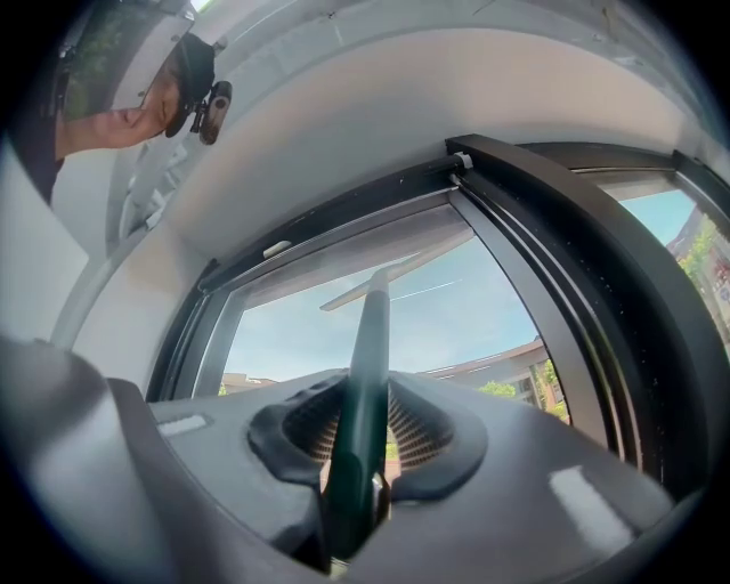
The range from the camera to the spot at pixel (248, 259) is 397 mm.
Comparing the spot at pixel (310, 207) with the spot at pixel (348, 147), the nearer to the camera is the spot at pixel (348, 147).
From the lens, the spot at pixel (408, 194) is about 290 mm away.
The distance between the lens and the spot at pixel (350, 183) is 382 mm.
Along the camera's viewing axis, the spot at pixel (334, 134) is 293 mm out.
